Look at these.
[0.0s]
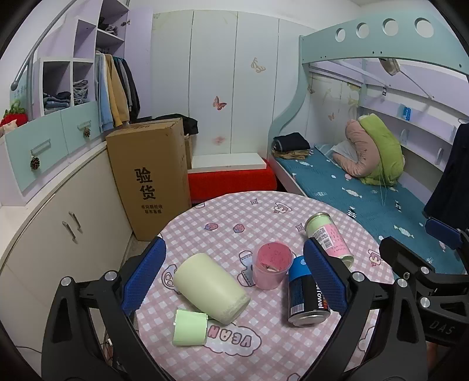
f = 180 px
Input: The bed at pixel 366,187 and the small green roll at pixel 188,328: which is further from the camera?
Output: The bed is the farther one.
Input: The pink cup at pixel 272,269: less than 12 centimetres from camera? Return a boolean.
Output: False
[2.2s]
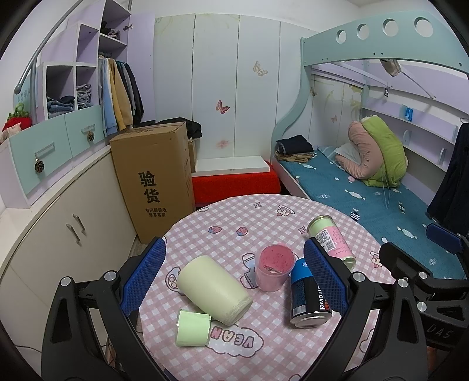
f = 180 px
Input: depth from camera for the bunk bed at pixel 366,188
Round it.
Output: 115 centimetres, roughly.
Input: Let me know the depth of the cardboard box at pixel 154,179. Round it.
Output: The cardboard box at pixel 154,179 sits about 100 centimetres away.
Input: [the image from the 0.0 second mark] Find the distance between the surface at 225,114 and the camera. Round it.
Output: Looks like 155 centimetres.
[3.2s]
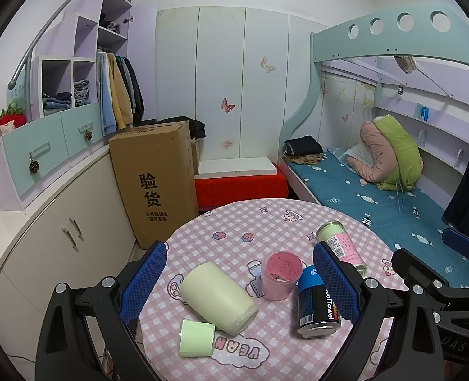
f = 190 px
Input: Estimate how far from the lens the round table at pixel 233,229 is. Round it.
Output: The round table at pixel 233,229 sits about 46 centimetres away.
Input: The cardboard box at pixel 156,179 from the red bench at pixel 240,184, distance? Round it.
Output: ~66 centimetres
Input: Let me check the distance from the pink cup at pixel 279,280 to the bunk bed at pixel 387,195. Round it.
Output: My estimate is 136 centimetres.
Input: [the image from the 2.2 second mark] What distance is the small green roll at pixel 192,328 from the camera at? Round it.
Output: Its depth is about 18 centimetres.
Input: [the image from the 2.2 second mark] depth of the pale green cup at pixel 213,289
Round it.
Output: Looks like 22 centimetres.
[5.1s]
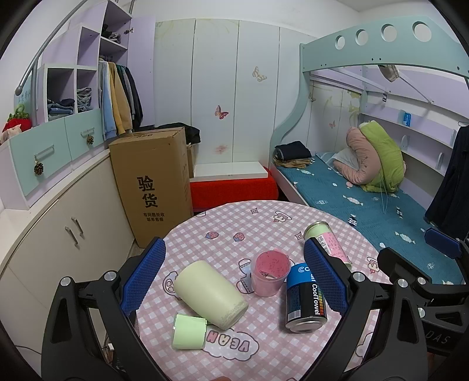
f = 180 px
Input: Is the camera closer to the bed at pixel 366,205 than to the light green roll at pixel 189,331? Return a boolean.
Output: False
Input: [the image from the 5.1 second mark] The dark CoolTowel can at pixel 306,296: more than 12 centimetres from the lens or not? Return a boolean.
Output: True
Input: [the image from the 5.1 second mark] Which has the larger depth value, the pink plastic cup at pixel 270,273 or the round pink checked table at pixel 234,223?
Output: The round pink checked table is the farther one.
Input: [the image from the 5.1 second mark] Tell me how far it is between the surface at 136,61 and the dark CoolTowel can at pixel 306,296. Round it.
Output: Roughly 180 centimetres.
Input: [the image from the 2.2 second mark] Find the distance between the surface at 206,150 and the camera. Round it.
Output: That's 170 centimetres.
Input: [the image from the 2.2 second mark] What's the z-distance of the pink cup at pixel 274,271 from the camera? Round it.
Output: Estimated at 26 centimetres.
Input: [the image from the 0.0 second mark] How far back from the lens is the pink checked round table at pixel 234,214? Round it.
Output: It's 47 centimetres away.
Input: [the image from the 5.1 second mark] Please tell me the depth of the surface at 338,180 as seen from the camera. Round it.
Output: It's 137 centimetres away.
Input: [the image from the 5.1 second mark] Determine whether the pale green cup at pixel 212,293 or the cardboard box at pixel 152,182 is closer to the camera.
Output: The pale green cup is closer to the camera.
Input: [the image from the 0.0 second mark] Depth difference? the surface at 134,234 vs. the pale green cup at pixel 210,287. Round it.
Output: Roughly 102 centimetres.
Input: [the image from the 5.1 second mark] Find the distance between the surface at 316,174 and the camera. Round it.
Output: 146 centimetres, roughly.
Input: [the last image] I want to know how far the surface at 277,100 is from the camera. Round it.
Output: Close to 154 centimetres.
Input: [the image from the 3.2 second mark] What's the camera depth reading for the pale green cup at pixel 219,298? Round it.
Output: About 23 centimetres from the camera.
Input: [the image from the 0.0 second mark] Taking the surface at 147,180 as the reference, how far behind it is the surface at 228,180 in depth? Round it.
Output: 46 centimetres more distance.
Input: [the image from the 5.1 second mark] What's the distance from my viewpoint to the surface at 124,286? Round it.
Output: It's about 6 centimetres away.
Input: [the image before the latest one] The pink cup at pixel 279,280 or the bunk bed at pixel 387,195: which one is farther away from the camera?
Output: The bunk bed, I'd say.
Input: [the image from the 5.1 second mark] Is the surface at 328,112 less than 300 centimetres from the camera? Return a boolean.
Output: True
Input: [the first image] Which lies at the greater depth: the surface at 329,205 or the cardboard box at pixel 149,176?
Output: The cardboard box at pixel 149,176 is more distant.
